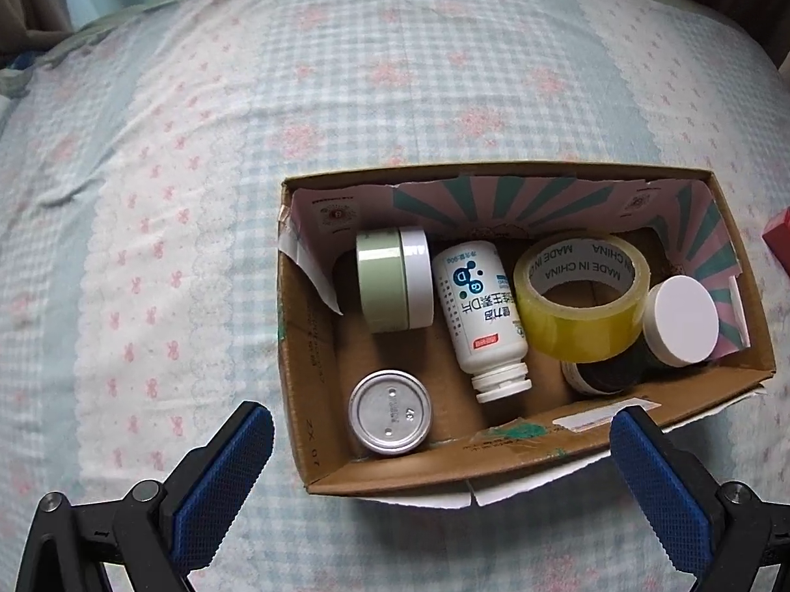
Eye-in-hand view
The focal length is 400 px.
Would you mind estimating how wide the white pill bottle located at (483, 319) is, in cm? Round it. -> around 5 cm
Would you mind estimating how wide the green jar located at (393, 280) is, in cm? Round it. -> around 4 cm
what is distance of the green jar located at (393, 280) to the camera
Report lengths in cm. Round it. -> around 23 cm
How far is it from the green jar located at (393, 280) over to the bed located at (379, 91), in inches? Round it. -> around 9 in
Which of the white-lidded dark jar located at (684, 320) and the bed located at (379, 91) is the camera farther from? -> the bed
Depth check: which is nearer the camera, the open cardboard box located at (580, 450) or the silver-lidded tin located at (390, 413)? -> the open cardboard box
